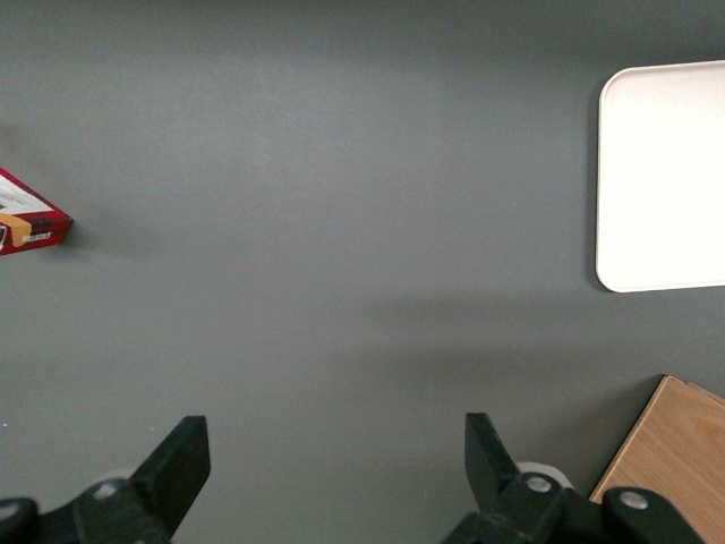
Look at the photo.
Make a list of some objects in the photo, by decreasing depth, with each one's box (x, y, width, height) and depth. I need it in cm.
- white rectangular tray: [597, 61, 128, 231], 53.5 cm
- red cardboard box: [0, 169, 72, 87], 48.7 cm

